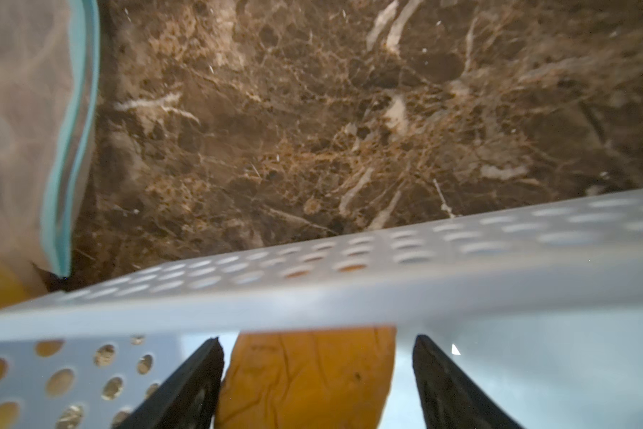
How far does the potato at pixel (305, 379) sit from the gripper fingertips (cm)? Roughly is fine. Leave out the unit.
3
